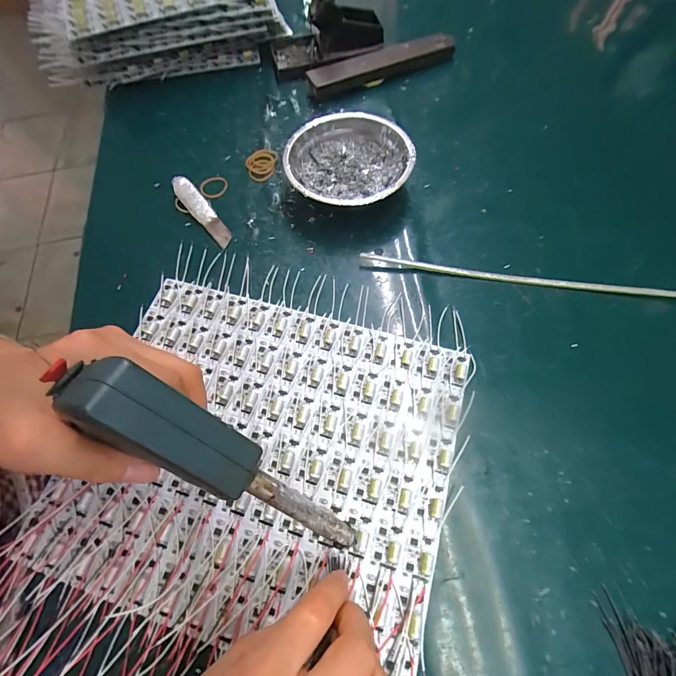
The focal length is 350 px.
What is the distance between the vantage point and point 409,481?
0.258 m

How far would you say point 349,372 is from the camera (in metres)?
0.292

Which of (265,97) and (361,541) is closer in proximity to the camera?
(361,541)

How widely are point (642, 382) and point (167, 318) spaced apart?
0.405 m

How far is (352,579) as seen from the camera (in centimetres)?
23.4

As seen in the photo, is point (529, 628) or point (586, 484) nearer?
point (529, 628)

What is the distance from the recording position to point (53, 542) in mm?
250

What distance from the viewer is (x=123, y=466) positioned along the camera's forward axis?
0.603 ft

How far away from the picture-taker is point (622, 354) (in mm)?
284

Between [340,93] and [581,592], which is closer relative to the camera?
[581,592]

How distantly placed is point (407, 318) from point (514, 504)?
0.164 metres

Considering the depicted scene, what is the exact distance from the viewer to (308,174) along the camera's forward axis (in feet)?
1.233

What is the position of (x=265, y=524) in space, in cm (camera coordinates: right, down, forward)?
(-5.3, 13.5, 25.2)

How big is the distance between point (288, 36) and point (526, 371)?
0.539 metres

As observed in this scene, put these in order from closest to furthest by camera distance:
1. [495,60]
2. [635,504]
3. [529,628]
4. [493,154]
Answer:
[529,628] < [635,504] < [493,154] < [495,60]

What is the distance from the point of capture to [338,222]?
0.363 meters

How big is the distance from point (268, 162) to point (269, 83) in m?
0.143

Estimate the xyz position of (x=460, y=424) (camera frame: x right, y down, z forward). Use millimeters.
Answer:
(95, 67, 270)

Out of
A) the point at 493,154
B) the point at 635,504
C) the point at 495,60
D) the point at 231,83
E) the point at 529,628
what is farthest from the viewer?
the point at 231,83

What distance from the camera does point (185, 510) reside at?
0.256m

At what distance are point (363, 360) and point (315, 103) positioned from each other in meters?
0.350

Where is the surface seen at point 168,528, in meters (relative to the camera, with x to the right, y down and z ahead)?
(-0.121, 0.136, 0.248)

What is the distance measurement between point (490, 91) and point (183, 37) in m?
0.393
